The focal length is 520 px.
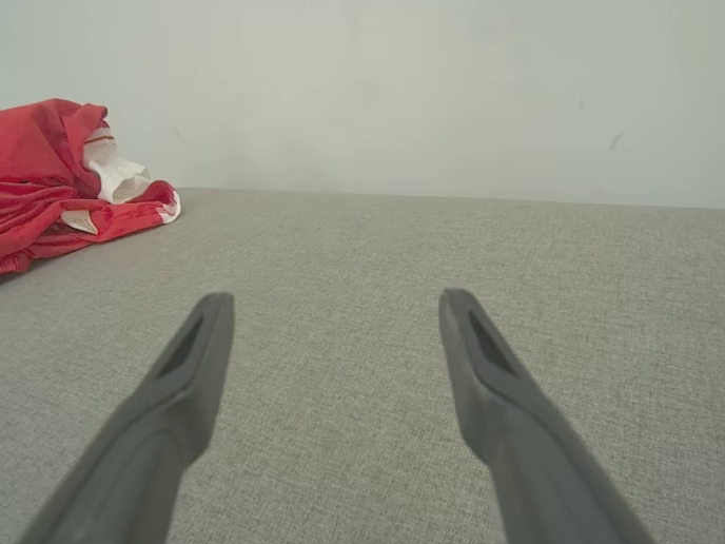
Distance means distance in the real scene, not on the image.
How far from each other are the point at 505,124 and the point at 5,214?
48.2 centimetres

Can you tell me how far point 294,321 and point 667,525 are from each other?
0.201 m

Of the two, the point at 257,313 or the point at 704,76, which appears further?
the point at 704,76

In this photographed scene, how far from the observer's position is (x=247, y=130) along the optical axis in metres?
0.713

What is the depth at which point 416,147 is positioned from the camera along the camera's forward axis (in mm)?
612

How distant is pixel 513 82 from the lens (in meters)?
0.529

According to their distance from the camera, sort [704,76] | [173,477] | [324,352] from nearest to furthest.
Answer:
[173,477] < [324,352] < [704,76]

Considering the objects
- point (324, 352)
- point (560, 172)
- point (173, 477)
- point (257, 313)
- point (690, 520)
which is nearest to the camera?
point (173, 477)

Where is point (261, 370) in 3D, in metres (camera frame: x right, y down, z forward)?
(-0.053, 0.052, 0.267)

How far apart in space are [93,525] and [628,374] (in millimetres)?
221

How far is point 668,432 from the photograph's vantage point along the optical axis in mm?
194

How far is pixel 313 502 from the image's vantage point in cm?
19.9

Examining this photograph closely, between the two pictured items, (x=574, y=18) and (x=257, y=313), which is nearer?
(x=257, y=313)

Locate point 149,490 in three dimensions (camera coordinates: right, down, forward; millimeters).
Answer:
(-29, 30, 68)

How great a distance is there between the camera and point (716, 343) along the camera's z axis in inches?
9.03

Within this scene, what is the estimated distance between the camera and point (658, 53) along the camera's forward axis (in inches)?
18.17

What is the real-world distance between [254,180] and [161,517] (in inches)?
28.06

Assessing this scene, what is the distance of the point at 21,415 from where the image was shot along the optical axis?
0.907 feet

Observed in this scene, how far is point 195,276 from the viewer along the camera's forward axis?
0.368 m

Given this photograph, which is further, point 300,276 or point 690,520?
point 300,276

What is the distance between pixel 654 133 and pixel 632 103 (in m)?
0.036

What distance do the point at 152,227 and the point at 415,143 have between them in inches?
12.26

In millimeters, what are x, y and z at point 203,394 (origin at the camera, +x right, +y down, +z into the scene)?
(-27, 21, 86)
